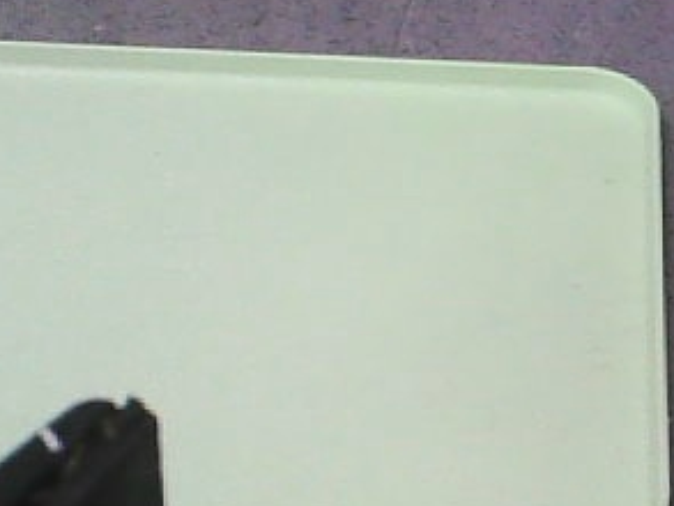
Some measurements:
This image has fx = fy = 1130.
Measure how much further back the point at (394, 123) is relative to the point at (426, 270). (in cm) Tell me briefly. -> It's 7 centimetres farther away.
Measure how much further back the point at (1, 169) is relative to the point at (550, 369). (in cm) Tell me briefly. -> It's 11 centimetres farther away.
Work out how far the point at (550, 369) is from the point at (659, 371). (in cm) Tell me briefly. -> Looks like 4 centimetres.
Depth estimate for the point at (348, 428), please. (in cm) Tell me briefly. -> Depth: 37 centimetres.
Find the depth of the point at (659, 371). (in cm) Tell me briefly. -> Around 37 centimetres.
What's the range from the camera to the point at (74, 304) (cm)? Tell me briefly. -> It's roughly 42 centimetres from the lens.
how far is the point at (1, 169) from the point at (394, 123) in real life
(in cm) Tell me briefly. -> I'd say 16 centimetres.
